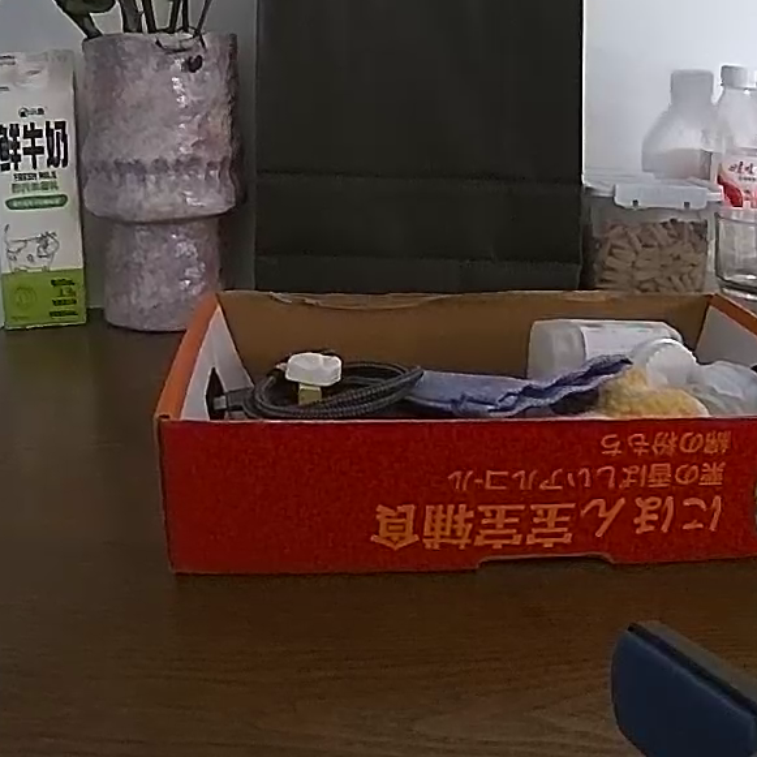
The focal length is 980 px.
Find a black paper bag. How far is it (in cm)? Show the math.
Location: (417, 57)
Edges: (253, 105), (580, 109)
Apparent size = sqrt((580 - 253)^2 + (109 - 105)^2) = 327 px
Real size ≈ 24.9 cm
Distance from the camera = focal length * real size / apparent size = 980 * 24.9 / 327 = 74.6 cm
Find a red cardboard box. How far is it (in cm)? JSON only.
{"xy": [258, 493], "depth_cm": 39.2}
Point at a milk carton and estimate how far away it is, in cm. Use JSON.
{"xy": [34, 86], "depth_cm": 74.7}
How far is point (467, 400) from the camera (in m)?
0.44
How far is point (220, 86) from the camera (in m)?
0.73
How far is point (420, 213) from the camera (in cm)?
73.5
